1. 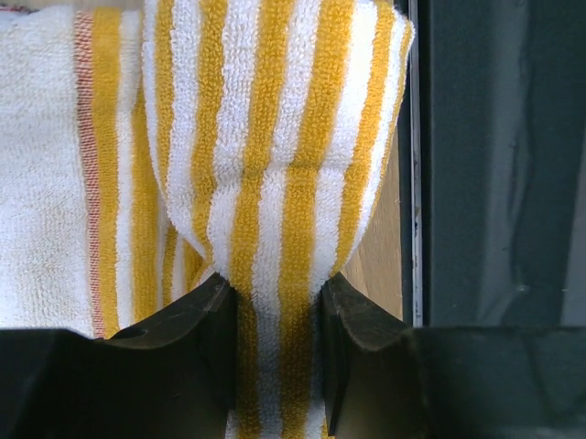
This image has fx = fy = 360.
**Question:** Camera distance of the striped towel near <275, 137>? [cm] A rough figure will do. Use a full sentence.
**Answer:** The estimated depth of the striped towel near <275, 137> from the camera is 11 cm.

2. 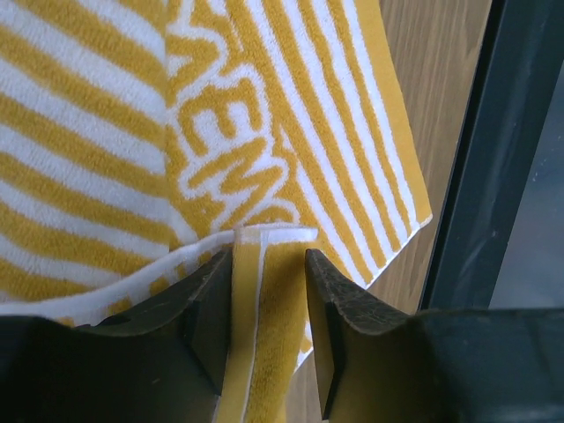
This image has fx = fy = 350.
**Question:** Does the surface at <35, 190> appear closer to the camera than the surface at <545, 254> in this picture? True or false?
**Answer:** true

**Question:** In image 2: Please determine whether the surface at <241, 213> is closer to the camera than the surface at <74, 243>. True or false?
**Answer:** false

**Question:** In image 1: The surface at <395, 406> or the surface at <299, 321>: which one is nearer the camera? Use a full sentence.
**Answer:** Comparing the surface at <395, 406> and the surface at <299, 321>, the smaller distance from the camera belongs to the surface at <395, 406>.

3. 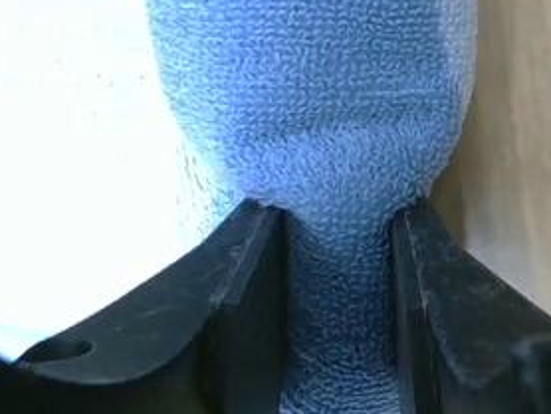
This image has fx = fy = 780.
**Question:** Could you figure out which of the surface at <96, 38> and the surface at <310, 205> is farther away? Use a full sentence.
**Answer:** Depth comparison of the surface at <96, 38> and the surface at <310, 205>: the farther is the surface at <96, 38>.

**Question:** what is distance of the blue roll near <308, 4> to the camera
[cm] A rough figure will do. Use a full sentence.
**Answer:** The distance from the camera to the blue roll near <308, 4> comes out to 12 cm.

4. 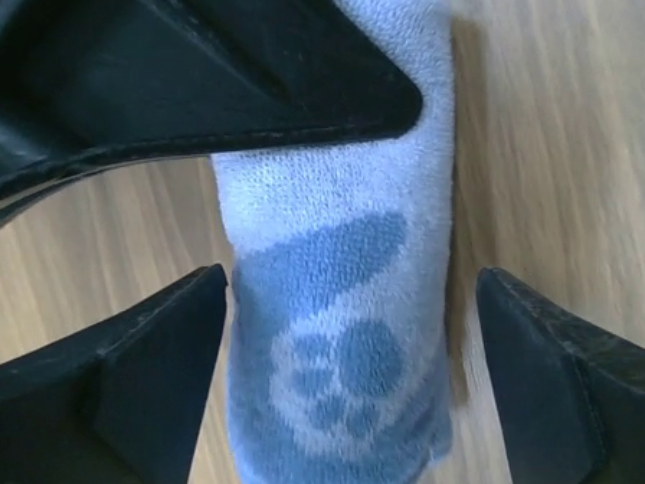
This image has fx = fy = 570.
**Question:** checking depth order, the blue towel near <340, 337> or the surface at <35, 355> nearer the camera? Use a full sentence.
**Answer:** Weighing the blue towel near <340, 337> against the surface at <35, 355> for camera distance, the nearer is the surface at <35, 355>.

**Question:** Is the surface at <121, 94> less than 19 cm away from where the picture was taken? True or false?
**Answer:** true

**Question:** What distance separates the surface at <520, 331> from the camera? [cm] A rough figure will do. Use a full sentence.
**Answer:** The distance between the lens and the surface at <520, 331> is 11 cm.

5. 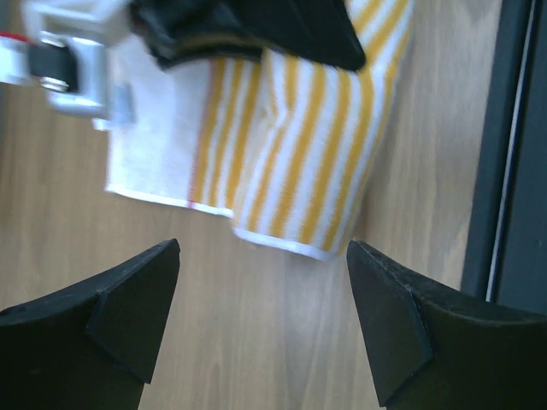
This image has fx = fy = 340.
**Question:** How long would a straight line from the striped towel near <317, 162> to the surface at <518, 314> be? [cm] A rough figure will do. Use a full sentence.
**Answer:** A straight line from the striped towel near <317, 162> to the surface at <518, 314> would be 14 cm long.

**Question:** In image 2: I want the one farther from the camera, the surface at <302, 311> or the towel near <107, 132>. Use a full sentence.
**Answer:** Comparing the towel near <107, 132> and the surface at <302, 311>, the more distant object is the surface at <302, 311>.

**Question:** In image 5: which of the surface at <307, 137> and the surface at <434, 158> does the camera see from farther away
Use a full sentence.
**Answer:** Checking the surface at <307, 137> against the surface at <434, 158>, the farther from the camera turns out to be the surface at <434, 158>.

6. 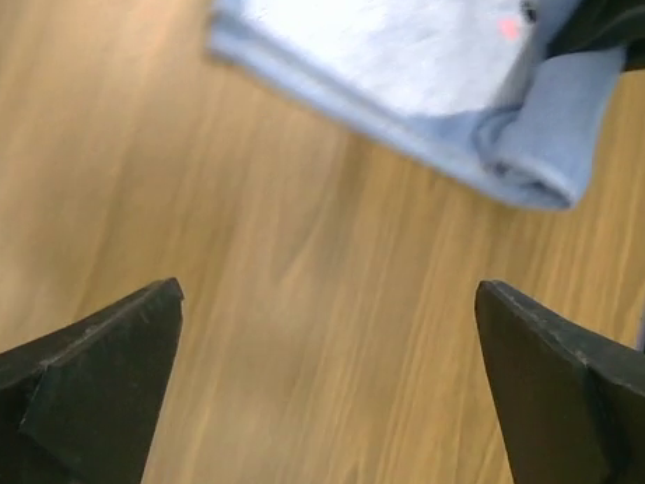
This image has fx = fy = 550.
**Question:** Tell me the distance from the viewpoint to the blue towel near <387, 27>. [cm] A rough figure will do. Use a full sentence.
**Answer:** The blue towel near <387, 27> lies at roughly 28 cm from the camera.

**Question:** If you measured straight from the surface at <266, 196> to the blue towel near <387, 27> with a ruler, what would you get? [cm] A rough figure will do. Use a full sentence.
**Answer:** The real-world distance between the surface at <266, 196> and the blue towel near <387, 27> is approximately 11 cm.

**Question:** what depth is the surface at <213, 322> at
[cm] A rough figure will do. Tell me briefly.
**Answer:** The surface at <213, 322> sits 26 cm from the camera.

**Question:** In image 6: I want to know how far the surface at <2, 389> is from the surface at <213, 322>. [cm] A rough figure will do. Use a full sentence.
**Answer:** The vector from the surface at <2, 389> to the surface at <213, 322> has a length of 18 cm.

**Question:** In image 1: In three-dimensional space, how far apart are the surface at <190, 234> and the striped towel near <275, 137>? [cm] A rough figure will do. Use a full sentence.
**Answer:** The striped towel near <275, 137> lies at a distance from the surface at <190, 234> of about 4 cm.

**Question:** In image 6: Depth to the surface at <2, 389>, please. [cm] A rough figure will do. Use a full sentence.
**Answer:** The distance from the camera to the surface at <2, 389> comes out to 8 cm.

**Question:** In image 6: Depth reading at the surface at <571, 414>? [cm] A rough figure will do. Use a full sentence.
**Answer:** In camera coordinates, the surface at <571, 414> has a depth of 9 cm.

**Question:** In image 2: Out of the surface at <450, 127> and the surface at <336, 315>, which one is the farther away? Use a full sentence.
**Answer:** Ranking the surface at <450, 127> and the surface at <336, 315> by depth, the farther comes out as the surface at <450, 127>.

